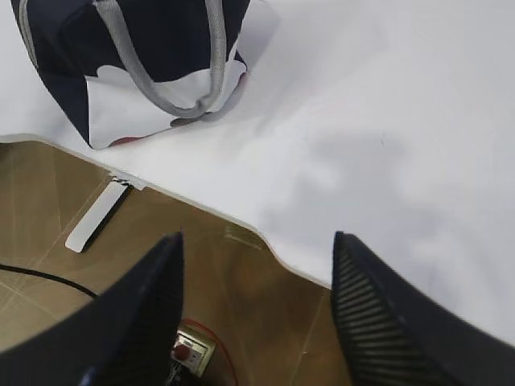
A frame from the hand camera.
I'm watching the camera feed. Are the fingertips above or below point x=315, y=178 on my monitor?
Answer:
Below.
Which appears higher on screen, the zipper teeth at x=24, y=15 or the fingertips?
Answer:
The zipper teeth at x=24, y=15.
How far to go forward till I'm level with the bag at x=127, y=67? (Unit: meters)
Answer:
~0.299 m.
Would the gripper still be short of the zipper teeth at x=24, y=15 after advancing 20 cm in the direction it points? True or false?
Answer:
True.
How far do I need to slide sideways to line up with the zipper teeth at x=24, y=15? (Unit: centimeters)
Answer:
21.4 cm to the left.
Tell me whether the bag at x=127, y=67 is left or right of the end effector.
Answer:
Left.
